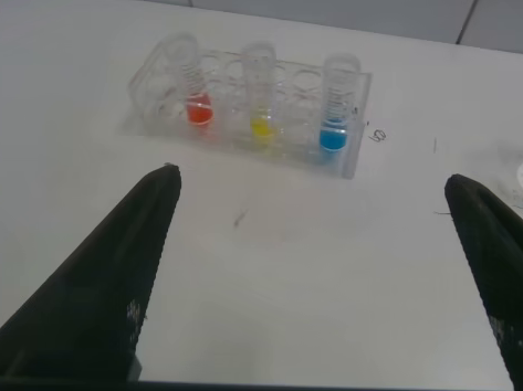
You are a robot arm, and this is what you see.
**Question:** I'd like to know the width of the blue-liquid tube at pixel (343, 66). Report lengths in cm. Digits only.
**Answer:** 2.7

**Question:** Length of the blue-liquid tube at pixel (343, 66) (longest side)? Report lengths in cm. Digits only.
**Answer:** 9.2

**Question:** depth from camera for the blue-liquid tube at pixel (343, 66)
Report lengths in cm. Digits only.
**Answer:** 29.4

